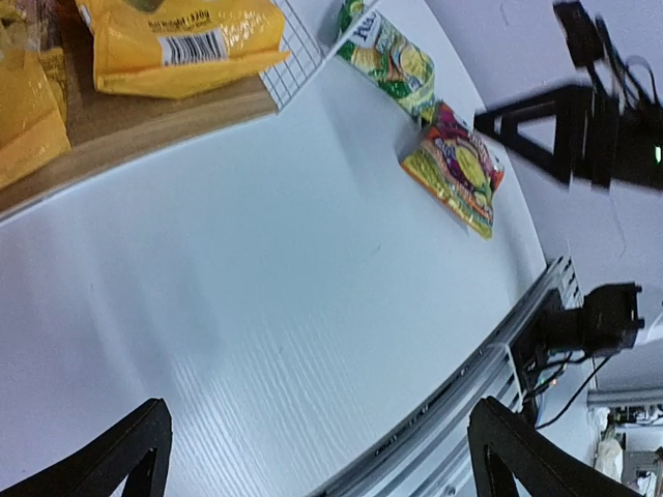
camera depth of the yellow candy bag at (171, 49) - 165 millimetres.
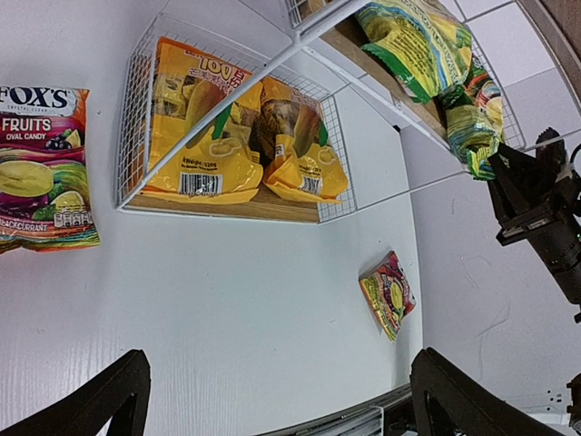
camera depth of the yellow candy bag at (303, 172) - 367 millimetres.
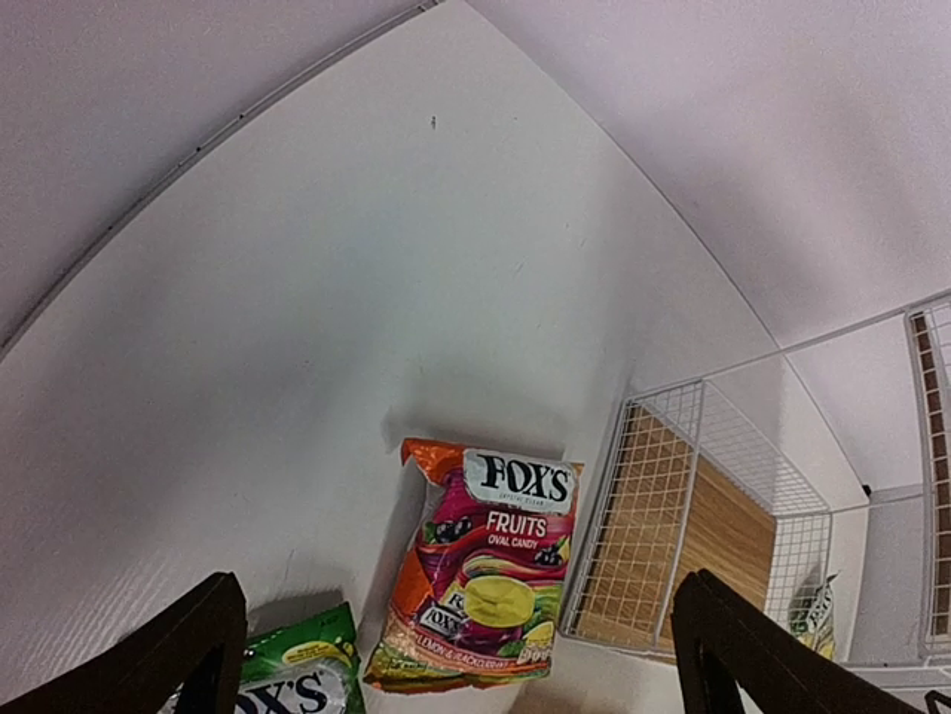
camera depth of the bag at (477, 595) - 255 millimetres.
